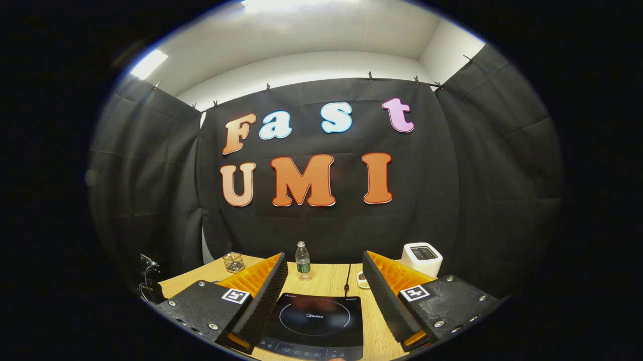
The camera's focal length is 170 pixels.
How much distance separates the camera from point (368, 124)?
81.1cm
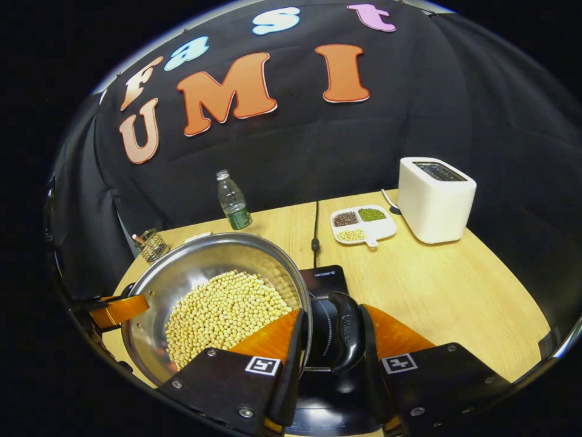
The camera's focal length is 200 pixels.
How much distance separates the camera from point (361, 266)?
32.9cm
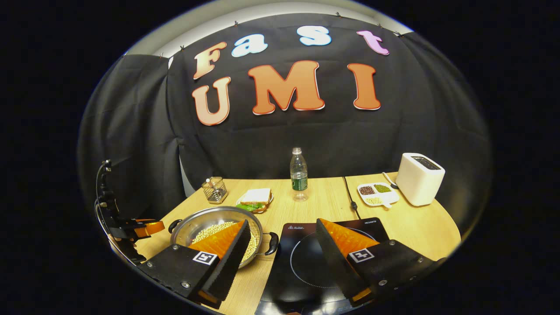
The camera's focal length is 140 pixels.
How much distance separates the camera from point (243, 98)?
62.5cm
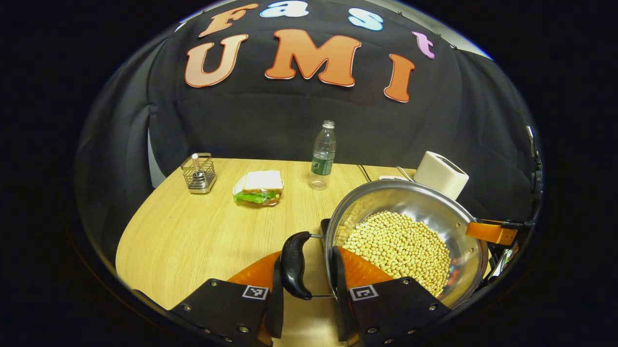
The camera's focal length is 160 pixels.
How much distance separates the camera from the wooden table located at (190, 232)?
25.4cm
